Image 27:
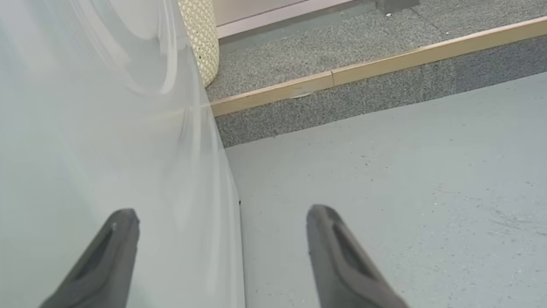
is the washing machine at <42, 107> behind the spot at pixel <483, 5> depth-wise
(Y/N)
N
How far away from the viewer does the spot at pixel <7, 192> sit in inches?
8.0 inches
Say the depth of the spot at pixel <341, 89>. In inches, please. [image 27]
36.1 inches
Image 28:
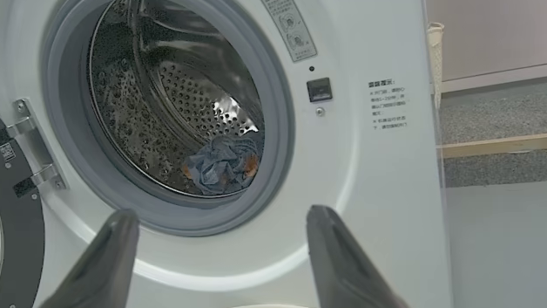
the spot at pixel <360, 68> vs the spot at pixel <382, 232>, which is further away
the spot at pixel <382, 232>
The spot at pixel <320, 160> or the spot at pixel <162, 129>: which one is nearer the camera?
the spot at pixel <320, 160>
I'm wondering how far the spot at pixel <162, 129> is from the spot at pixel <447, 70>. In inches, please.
32.7 inches
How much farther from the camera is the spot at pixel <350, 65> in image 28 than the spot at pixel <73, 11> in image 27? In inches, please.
6.7 inches
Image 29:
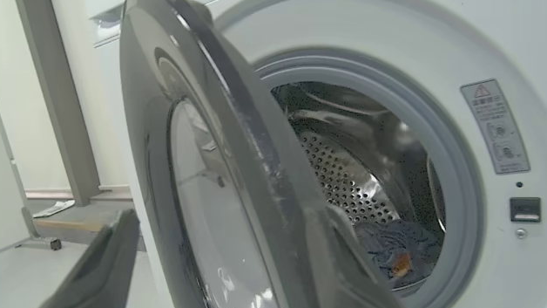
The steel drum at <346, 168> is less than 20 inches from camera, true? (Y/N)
N
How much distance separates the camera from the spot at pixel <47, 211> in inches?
87.7 inches
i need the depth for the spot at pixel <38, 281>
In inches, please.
66.8 inches
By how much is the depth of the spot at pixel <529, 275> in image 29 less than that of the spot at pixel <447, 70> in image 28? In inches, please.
34.1 inches
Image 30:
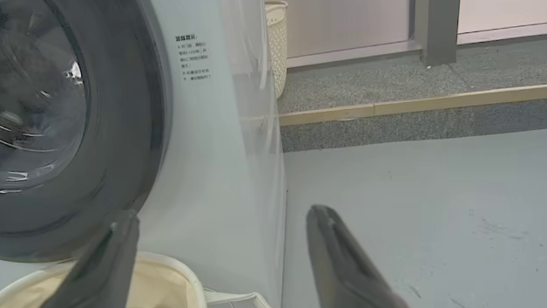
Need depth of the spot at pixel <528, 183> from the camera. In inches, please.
37.6 inches
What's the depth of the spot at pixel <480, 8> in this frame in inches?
50.8 inches
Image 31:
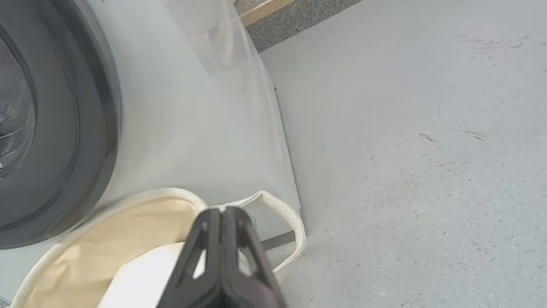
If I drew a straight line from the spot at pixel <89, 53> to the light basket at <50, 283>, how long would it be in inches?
13.5 inches
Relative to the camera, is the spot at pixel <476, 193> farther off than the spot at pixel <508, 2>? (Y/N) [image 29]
Y
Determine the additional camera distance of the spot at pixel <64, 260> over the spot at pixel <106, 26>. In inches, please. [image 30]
5.9 inches
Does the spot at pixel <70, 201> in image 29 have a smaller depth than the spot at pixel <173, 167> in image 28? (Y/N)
N
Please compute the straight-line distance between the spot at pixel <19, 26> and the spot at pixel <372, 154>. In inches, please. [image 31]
21.5 inches
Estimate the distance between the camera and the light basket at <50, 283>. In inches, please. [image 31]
21.7 inches
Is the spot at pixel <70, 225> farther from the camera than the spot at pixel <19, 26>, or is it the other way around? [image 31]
the spot at pixel <70, 225>
